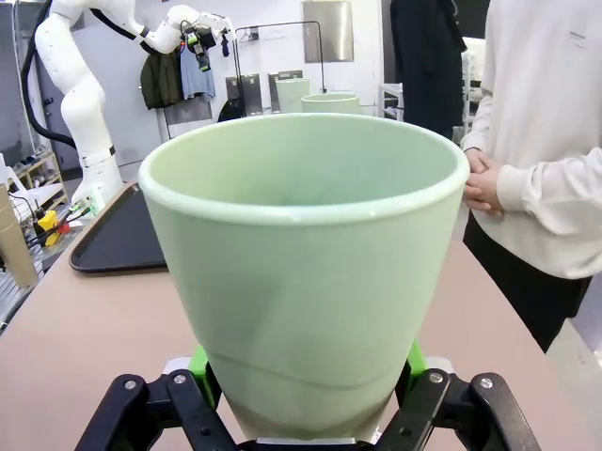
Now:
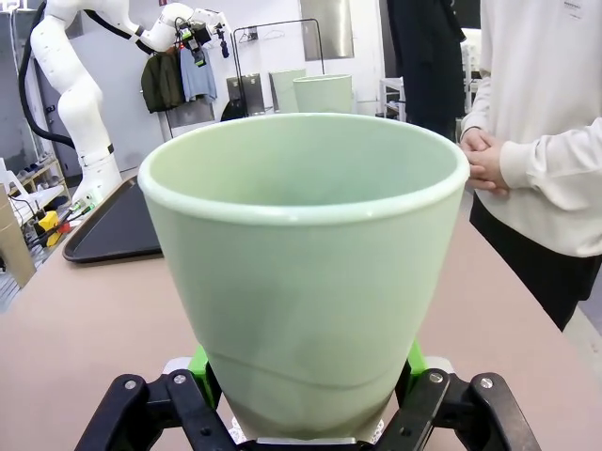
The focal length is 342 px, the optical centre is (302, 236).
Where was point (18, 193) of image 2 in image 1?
[16, 188]
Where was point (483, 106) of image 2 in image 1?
[482, 126]
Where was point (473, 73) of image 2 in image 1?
[472, 82]
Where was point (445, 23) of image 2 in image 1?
[447, 32]
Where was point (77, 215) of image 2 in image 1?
[77, 216]
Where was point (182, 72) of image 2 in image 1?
[181, 70]
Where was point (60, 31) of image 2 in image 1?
[65, 30]
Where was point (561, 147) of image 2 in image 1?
[556, 176]
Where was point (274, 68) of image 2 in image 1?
[273, 69]
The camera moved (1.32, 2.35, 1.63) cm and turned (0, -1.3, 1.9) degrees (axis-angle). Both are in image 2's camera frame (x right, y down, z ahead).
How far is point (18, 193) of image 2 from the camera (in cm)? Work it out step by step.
In image 1: (16, 188)
Lens distortion: too large to triangulate
Depth by eye ≈ 107.2 cm
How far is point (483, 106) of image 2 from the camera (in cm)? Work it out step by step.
In image 1: (482, 126)
Lens distortion: too large to triangulate
Depth by eye ≈ 57.1 cm
